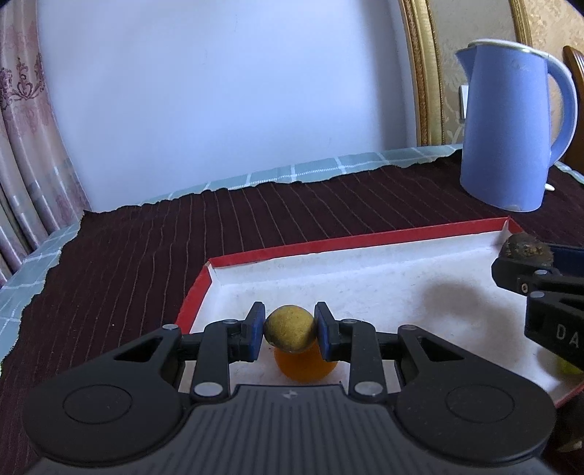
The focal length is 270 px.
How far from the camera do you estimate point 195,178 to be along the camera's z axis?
83.9 centimetres

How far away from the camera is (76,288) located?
1.049 ft

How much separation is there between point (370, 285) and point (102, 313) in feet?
1.003

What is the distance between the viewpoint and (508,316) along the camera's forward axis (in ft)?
0.546

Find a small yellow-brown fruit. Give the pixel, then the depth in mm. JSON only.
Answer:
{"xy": [290, 329], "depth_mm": 128}

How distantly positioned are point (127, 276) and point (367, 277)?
0.989ft

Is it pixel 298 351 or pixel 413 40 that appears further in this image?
pixel 413 40

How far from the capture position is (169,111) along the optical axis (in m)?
0.714

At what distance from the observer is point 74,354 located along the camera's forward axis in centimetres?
21.5

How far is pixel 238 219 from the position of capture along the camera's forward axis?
389 millimetres

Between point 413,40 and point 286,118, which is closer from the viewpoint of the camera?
point 413,40

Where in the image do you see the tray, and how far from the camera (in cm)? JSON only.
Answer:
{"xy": [365, 241], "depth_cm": 24.1}

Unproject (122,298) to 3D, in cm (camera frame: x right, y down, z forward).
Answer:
(-20.4, 6.8, 28.5)

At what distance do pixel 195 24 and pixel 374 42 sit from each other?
500 mm

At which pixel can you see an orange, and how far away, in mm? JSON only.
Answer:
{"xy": [304, 365], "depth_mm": 161}

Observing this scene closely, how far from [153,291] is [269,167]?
596 millimetres

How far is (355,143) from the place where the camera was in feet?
2.417

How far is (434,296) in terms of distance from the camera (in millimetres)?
207

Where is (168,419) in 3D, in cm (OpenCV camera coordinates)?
(-2.6, 3.8, 4.6)

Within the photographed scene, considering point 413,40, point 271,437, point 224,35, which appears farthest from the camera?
point 224,35
